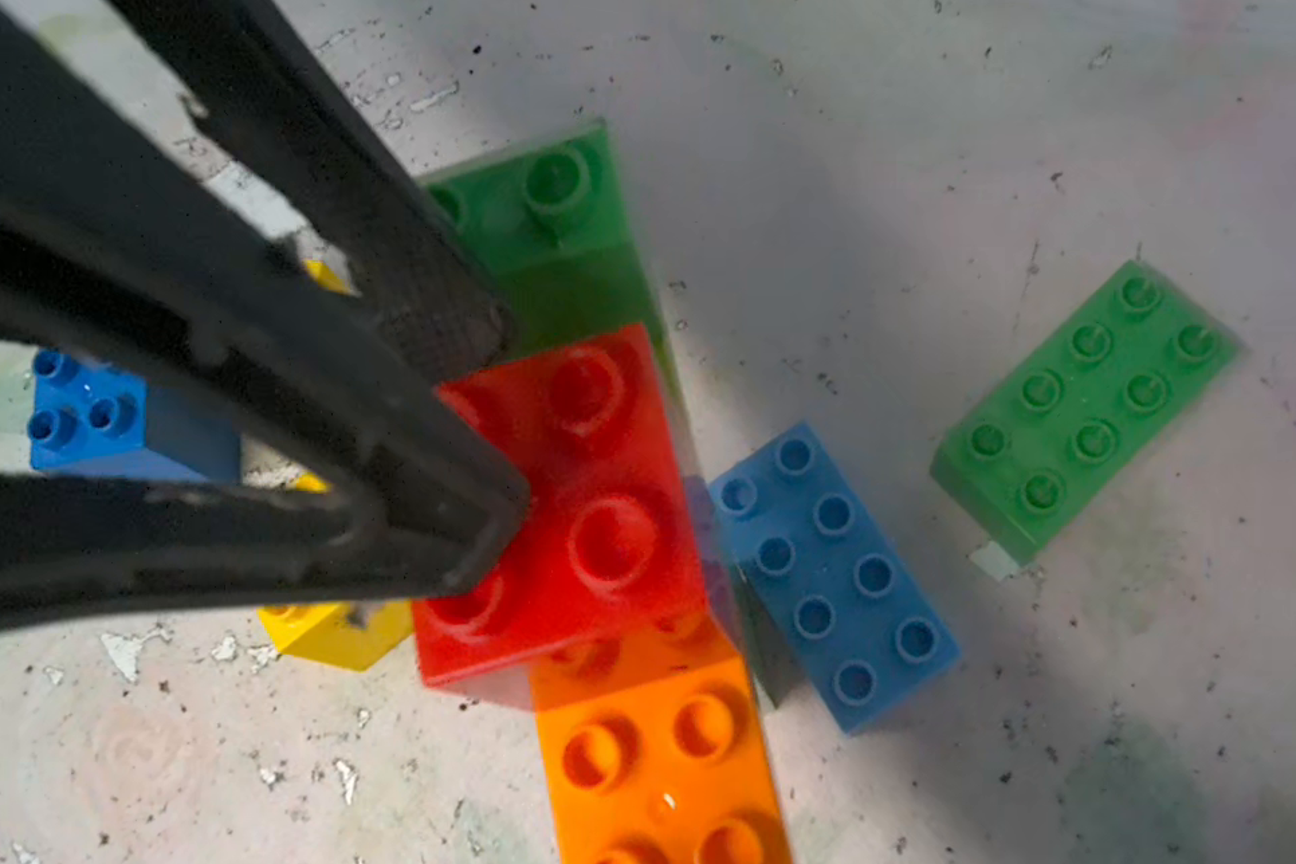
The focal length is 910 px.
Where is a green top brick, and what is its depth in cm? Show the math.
Position in the image: (1122, 368)
Endpoints: (973, 514), (1186, 301)
Span in the image = sqrt((1186 - 973)^2 + (514 - 301)^2) = 301 px
Physical span: about 6.9 cm
Distance from the camera = focal length * physical span / span in the image = 910 * 6.9 / 301 = 20.9 cm
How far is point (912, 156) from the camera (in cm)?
25.7
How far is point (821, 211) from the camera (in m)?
0.257
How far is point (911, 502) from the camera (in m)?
0.233
